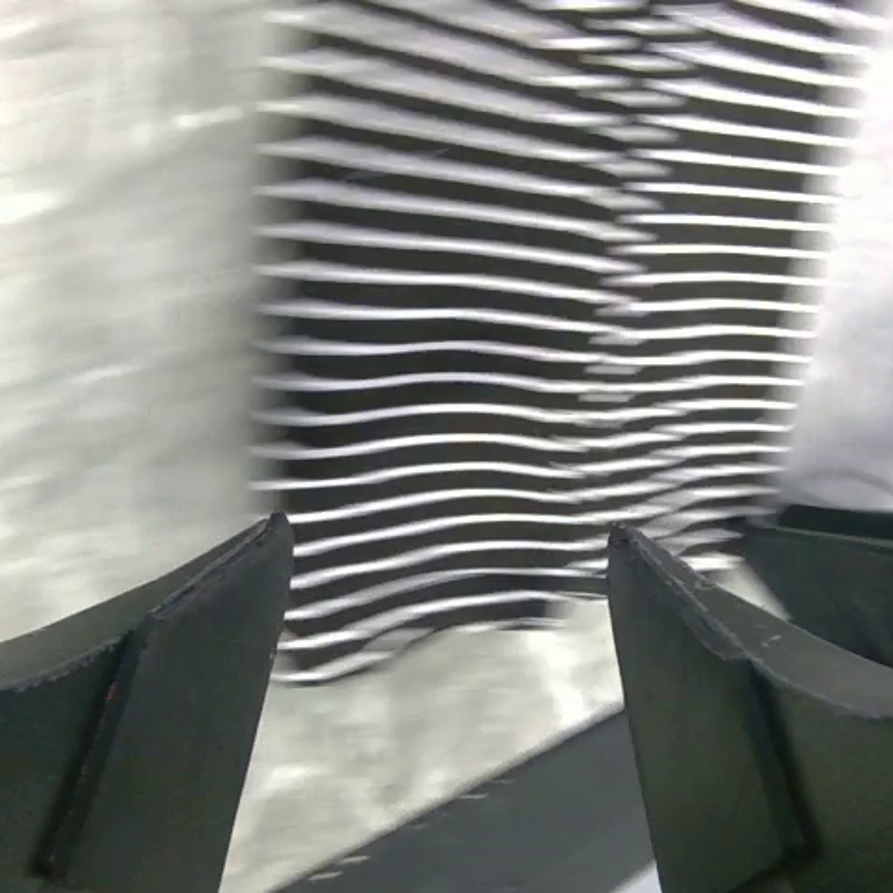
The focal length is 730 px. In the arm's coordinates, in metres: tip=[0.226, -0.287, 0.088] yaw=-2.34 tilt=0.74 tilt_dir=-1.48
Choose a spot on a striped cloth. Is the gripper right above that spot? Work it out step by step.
Striped cloth: pixel (538, 246)
Going straight down, the gripper lands at: (319, 432)
Error right in the image ≈ 0.074 m
Error up in the image ≈ 0.050 m
Image right, in the arm's axes = (cos(yaw), sin(yaw)) = (cos(-2.34), sin(-2.34)) = (-0.696, -0.718)
Image up, in the arm's axes = (-sin(yaw), cos(yaw)) = (0.718, -0.696)
Move = error right · image right + error up · image up = 0.074 · (-0.696, -0.718) + 0.050 · (0.718, -0.696) = (-0.016, -0.088) m
Goal = tip + move = (0.226, -0.287) + (-0.016, -0.088) = (0.210, -0.375) m
Length of the move = √((-0.016)² + (-0.088)²) = 0.089 m
Lined up (within 0.02 m)? 0.089 ≥ 0.02, so no
